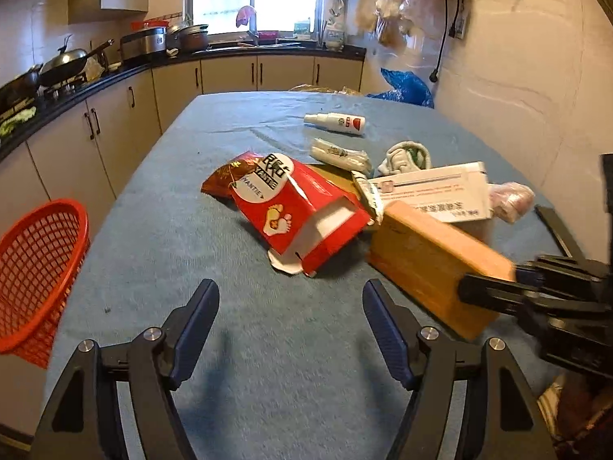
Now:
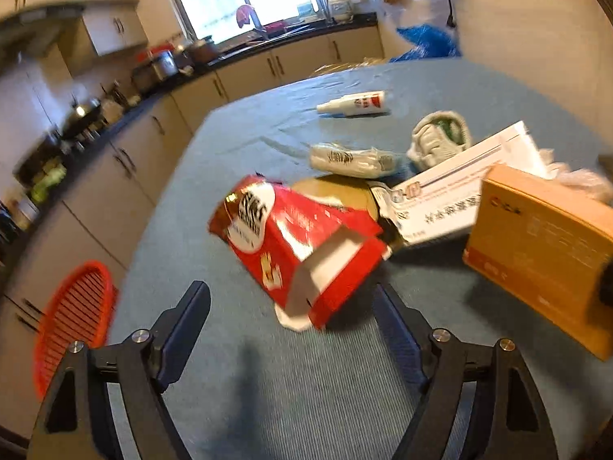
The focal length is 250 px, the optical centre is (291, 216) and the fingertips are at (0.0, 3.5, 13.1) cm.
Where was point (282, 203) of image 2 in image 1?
[299, 170]
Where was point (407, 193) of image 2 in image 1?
[381, 187]
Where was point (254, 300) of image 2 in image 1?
[248, 247]
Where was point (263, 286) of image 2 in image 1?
[262, 234]
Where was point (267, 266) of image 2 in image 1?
[274, 215]
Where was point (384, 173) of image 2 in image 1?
[366, 172]
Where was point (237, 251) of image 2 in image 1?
[241, 203]
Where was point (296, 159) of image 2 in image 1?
[283, 151]
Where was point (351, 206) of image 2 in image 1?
[340, 187]
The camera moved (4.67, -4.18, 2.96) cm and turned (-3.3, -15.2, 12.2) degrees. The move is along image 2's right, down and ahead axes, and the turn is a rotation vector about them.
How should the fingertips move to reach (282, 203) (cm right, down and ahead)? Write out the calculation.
Same point in image 1: (299, 170)
Lens distortion: small
With the camera's turn undone = (299, 170) rotated by (3.3, 15.2, -12.2) degrees = (355, 145)
Parallax in x = 355 - 282 = 73 px
Pixels from centre = 355 - 291 = 64 px
Depth = (focal length * move right - pixels from centre * move ahead) / parallax = (250 * 4.67 - 64 * 2.96) / 73 = (1167.5 - 189.44) / 73 = 978.06 / 73 = 13.4 cm
Right of the camera = (x - centre x) * depth / focal length = (282 - 291) * 13.4 / 250 = -0.5 cm
Down from the camera = (y - centre y) * depth / focal length = (203 - 216) * 13.4 / 250 = -0.7 cm
Offset = (right, down, depth) - fingertips = (-0.5, -0.7, 13.4) - (0.0, 3.5, 13.1) = (-0.5, -4.2, 0.3) cm
Between the fingers? no
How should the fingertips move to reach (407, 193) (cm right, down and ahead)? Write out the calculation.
Same point in image 1: (381, 187)
Lens distortion: small
With the camera's turn undone = (381, 187) rotated by (3.3, 15.2, -12.2) degrees = (455, 138)
Parallax in y = 138 - 193 = -55 px
Pixels from centre = 138 - 216 = -78 px
Depth = (focal length * move down - pixels from centre * move ahead) / parallax = (250 * (-4.18) - (-78) * 2.96) / (-55) = (-1045 - (-230.88)) / (-55) = -814.12 / (-55) = 14.8 cm
Right of the camera: about 7.6 cm
Down from the camera: about -1.5 cm
Offset = (right, down, depth) - fingertips = (7.6, -1.5, 14.8) - (0.0, 3.5, 13.1) = (7.6, -5.0, 1.7) cm
Between the fingers? no
